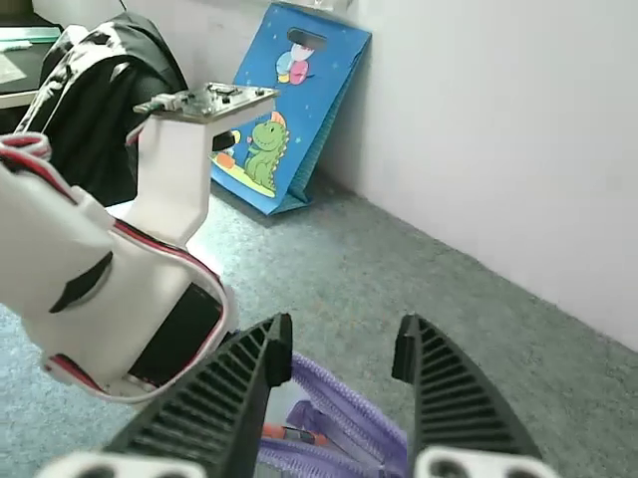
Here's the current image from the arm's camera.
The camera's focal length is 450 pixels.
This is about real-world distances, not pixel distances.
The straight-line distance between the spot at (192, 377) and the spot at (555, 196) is 43.5 cm.
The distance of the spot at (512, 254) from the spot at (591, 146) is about 13.6 cm.
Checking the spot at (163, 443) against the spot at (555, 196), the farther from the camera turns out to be the spot at (555, 196).
